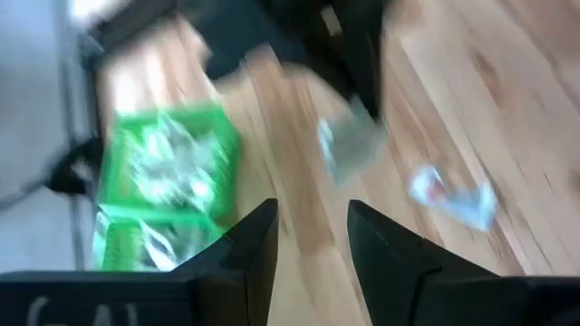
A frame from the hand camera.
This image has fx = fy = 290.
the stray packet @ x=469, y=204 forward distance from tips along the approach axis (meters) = 0.122
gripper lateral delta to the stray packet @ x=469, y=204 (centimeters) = right 13.8
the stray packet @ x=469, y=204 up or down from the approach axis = down
